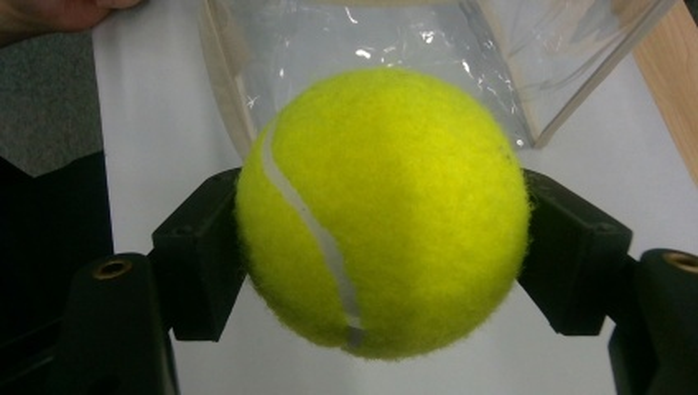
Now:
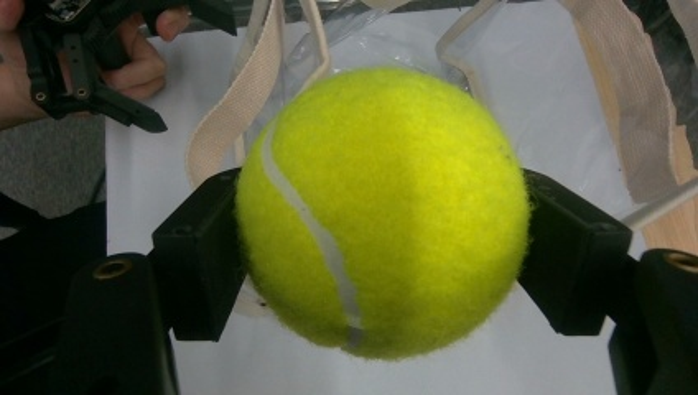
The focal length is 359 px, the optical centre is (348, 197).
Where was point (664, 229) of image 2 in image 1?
[678, 98]
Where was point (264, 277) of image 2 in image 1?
on the gripper
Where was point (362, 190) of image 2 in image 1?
moved
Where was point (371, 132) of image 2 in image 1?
moved
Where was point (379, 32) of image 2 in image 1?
out of view
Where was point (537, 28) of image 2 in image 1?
out of view
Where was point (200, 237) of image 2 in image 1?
on the gripper
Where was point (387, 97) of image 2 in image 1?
moved
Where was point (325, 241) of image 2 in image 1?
moved
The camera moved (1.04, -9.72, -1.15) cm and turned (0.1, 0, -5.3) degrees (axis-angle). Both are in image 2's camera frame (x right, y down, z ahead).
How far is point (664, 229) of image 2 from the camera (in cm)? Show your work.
In image 1: (678, 98)
Lens distortion: small
Corrected for the turn = (678, 98) rotated by (-0.1, 0, 5.3) degrees = (686, 130)
Shift in y = 130 - 229 = -99 px
Pixels from centre = 130 - 197 = -67 px
Depth = (focal length * move down - pixels from centre * move ahead) / shift = (359 * (-9.72) - (-67) * (-1.15)) / (-99) = (-3489.48 - 77.05) / (-99) = -3566.53 / (-99) = 36.0 cm
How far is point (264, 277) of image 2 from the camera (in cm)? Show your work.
In image 1: it moves with the camera, so can't triangulate
Estimated depth ~ 8.0 cm
